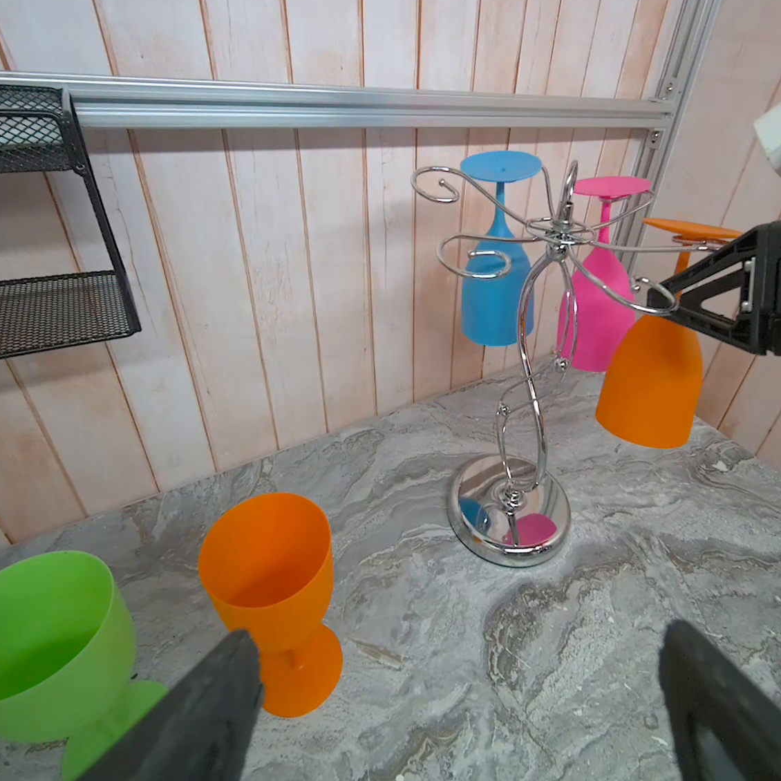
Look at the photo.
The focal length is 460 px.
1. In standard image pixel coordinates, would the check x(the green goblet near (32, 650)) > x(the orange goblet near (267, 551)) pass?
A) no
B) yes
A)
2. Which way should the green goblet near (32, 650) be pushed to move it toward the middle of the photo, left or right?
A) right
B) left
A)
